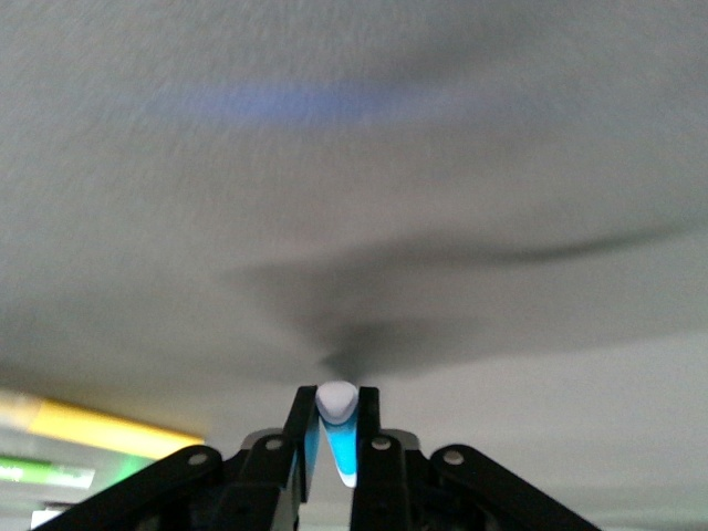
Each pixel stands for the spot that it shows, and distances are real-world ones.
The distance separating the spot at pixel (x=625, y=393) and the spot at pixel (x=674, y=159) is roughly 0.133 m.
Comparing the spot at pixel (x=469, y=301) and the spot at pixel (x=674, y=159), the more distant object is the spot at pixel (x=469, y=301).
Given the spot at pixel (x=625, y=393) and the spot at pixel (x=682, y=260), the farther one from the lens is the spot at pixel (x=625, y=393).
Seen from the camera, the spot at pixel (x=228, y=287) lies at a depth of 0.119 m.
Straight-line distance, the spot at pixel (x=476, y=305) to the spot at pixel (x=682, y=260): 0.050 m.
